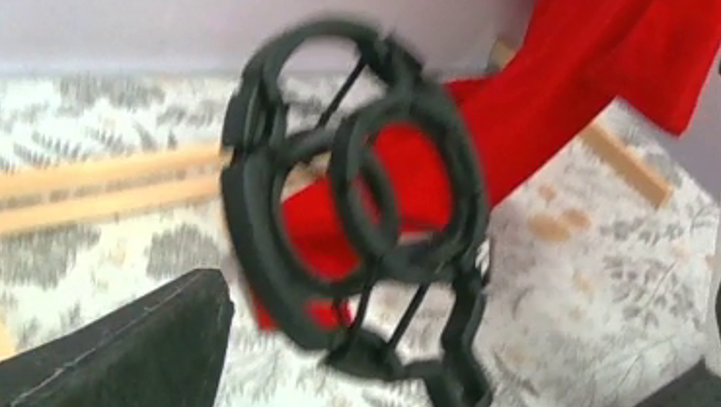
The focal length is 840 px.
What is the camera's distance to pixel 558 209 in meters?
0.751

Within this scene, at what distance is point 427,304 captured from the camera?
0.608 metres

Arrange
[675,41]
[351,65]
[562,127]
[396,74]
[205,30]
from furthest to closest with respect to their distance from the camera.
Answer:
[351,65]
[205,30]
[562,127]
[675,41]
[396,74]

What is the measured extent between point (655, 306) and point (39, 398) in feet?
2.145

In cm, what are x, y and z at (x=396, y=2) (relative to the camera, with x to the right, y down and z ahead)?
(3.8, -19.8, 82.4)

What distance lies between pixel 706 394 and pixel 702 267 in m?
0.192

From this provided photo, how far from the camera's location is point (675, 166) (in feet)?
2.873

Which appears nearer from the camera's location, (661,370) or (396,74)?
(396,74)

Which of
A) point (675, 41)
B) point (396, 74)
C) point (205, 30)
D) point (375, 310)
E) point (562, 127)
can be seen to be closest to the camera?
point (396, 74)

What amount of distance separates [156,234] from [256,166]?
0.405m

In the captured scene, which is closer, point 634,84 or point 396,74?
point 396,74

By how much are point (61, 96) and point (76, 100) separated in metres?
0.011

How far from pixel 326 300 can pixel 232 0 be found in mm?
571

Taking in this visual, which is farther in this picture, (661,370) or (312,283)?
(661,370)

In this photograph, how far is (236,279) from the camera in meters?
0.577

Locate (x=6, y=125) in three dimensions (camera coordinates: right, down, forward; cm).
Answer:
(-24.7, -5.6, 63.6)

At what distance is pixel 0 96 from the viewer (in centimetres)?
65.8

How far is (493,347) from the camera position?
59.3cm

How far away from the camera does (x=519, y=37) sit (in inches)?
37.13

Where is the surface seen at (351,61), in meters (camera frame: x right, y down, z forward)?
(-0.006, -0.143, 0.847)

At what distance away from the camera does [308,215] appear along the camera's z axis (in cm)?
58.2

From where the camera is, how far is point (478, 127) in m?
0.600

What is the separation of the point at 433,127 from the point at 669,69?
11.98 inches
